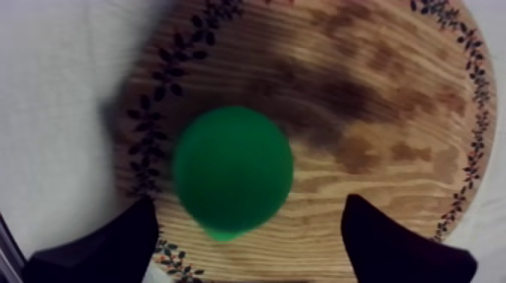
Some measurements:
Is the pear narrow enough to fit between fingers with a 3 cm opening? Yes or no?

no

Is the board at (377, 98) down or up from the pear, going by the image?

up

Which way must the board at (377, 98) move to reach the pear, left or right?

left

